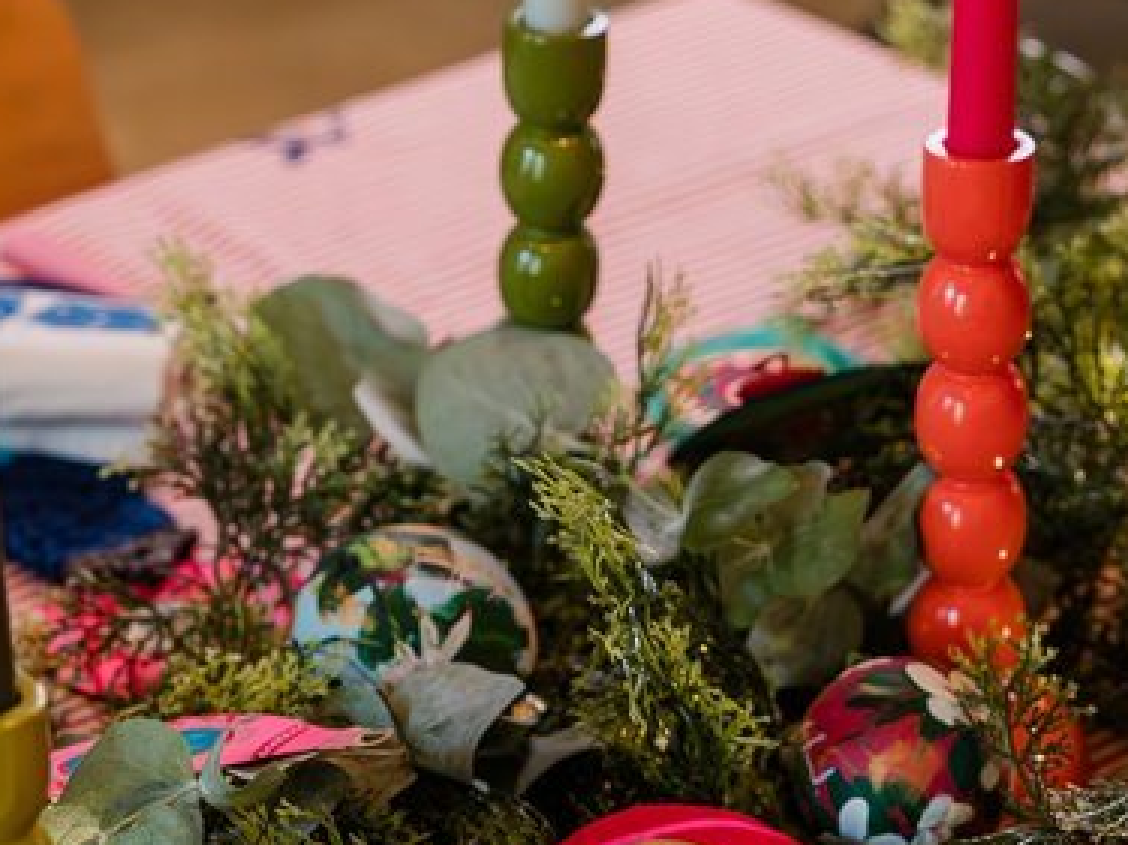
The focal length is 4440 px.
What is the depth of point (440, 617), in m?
1.382
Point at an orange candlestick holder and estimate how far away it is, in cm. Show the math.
Location: (976, 398)
Opposite edges: (946, 663), (982, 157)
Span in pixels = √((982 - 946)² + (663 - 157)²) = 507 px
Real span ≈ 16.0 cm
Depth = focal length · real span / span in pixels = 4440 · 16.0 / 507 = 140.1 cm
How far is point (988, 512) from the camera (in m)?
1.410
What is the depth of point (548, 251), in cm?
148.4
